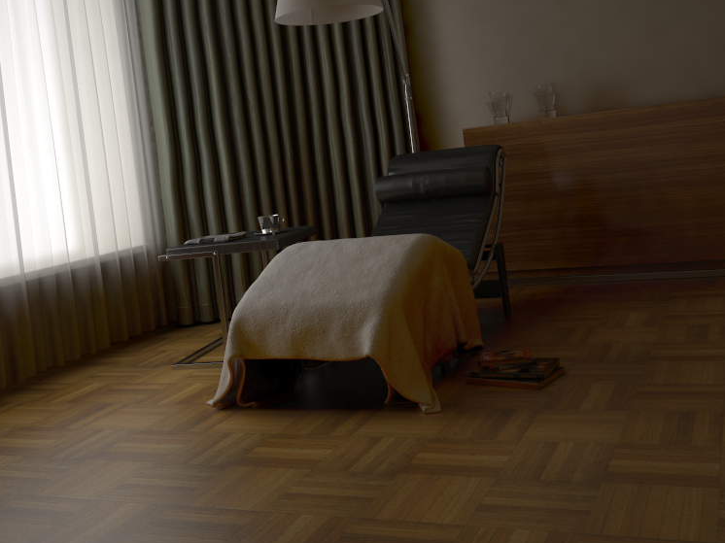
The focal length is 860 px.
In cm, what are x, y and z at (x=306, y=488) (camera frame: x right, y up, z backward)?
(-14, -55, -231)

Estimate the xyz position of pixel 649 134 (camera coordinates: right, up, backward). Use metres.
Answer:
(1.47, 0.70, -4.32)

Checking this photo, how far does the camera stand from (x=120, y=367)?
13.0ft

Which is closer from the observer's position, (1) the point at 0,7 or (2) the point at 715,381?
(2) the point at 715,381

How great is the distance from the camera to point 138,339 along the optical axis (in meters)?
4.58

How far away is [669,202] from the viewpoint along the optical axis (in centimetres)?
435

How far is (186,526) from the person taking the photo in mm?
2171

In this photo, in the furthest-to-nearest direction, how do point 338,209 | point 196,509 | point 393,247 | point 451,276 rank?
1. point 338,209
2. point 451,276
3. point 393,247
4. point 196,509

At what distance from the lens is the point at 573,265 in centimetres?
461

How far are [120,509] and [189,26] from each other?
2.94 m

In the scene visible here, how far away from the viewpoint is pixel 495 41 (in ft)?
16.4

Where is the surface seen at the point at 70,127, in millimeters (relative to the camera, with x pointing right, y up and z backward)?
(-1392, 684, -4066)

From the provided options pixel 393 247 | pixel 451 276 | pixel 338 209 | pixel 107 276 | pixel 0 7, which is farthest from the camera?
pixel 338 209

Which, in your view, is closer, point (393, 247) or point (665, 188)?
point (393, 247)

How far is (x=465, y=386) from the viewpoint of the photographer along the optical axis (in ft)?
9.90

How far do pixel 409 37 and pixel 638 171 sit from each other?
1.68 meters

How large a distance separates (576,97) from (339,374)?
2426 millimetres

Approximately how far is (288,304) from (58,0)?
83.9 inches

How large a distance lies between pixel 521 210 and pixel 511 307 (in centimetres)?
70

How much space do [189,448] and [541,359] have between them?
1.23 metres

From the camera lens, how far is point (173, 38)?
14.8 feet

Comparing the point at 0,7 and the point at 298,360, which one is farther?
the point at 0,7

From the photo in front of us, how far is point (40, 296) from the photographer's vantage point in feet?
12.9
